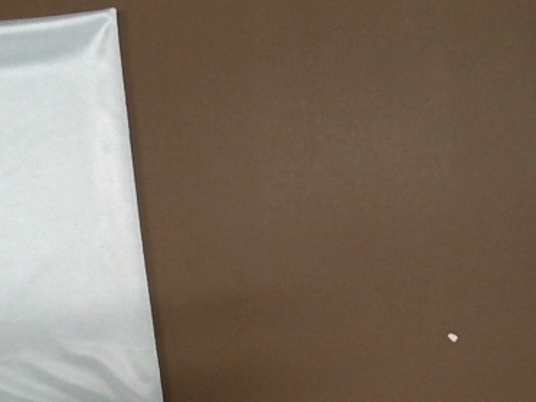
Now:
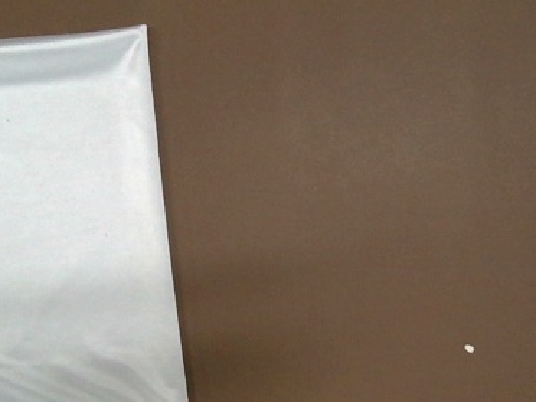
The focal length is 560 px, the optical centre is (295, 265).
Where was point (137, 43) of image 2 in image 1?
[106, 27]
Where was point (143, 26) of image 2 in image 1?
[112, 9]
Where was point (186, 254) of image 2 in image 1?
[159, 243]
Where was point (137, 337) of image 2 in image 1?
[109, 331]
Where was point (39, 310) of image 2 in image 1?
[6, 304]
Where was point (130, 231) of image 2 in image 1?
[101, 220]
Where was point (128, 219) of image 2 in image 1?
[99, 208]
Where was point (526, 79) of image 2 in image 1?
[505, 62]
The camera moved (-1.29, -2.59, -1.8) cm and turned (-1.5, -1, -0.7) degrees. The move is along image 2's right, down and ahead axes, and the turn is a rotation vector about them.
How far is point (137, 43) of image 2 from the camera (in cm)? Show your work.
Match in image 1: (106, 27)
Lens distortion: small
With the camera's turn undone = (106, 27) rotated by (1.5, 1, 0.7) degrees = (118, 9)
Shift in y = 9 - 43 = -34 px
Pixels from centre = 9 - 265 = -256 px
Depth = (focal length * move down - pixels from centre * move ahead) / shift = (560 * (-2.59) - (-256) * (-1.8)) / (-34) = (-1450.4 - 460.8) / (-34) = -1911.2 / (-34) = 56.2 cm
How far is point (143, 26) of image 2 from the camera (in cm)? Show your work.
Match in image 1: (112, 9)
Lens distortion: small
With the camera's turn undone = (112, 9) rotated by (1.5, 1, 0.7) degrees = (124, -10)
Shift in y = -10 - 26 = -36 px
Pixels from centre = -10 - 265 = -275 px
Depth = (focal length * move down - pixels from centre * move ahead) / shift = (560 * (-2.59) - (-275) * (-1.8)) / (-36) = (-1450.4 - 495) / (-36) = -1945.4 / (-36) = 54.0 cm
